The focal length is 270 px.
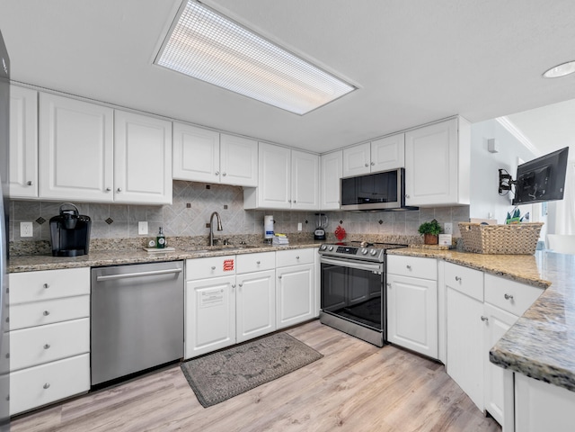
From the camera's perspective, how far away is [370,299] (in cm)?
266

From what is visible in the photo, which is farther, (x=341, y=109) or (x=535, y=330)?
(x=341, y=109)

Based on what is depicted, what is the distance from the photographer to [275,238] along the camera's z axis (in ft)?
10.8

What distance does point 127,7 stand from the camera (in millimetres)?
1224

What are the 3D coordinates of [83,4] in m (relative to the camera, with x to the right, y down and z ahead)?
(-0.91, -0.94, 1.20)

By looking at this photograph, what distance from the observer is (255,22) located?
132cm

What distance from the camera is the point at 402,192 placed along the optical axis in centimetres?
276

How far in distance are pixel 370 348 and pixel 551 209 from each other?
537 centimetres

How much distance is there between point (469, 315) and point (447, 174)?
4.13 feet

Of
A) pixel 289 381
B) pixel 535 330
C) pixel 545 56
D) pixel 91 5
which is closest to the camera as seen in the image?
pixel 535 330

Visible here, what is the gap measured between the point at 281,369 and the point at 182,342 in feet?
2.76

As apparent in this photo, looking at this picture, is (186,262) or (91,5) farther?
(186,262)

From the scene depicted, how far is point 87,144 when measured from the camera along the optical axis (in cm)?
208

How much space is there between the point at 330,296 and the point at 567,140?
4.53m

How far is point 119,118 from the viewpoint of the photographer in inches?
87.0

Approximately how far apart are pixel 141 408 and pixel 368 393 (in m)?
1.51

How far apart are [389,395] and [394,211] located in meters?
1.95

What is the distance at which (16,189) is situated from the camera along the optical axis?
1.84 meters

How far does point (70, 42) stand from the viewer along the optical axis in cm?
145

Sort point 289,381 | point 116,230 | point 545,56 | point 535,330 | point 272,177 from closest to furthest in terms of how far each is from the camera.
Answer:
1. point 535,330
2. point 545,56
3. point 289,381
4. point 116,230
5. point 272,177

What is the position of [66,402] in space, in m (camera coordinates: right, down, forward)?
(-1.44, 1.22, 1.76)

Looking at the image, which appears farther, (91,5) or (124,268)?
(124,268)

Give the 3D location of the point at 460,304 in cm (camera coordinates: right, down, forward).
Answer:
(121, 62, 189)
